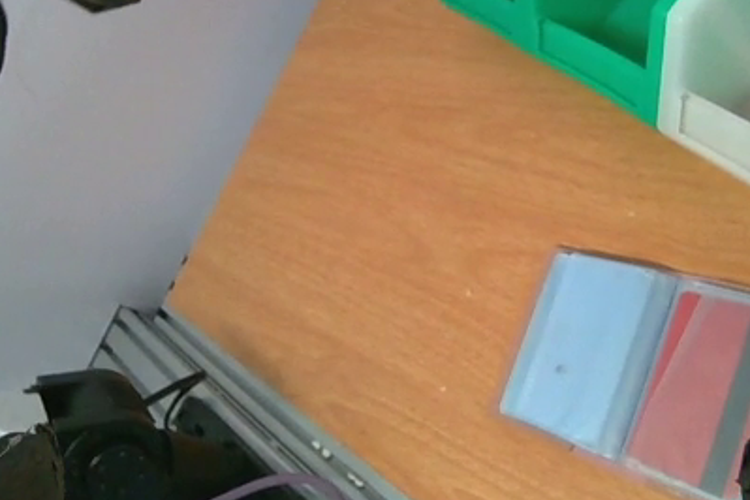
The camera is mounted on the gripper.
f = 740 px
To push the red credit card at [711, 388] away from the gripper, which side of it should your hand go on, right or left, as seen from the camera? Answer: Left.
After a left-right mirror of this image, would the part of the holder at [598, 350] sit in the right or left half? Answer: Left.
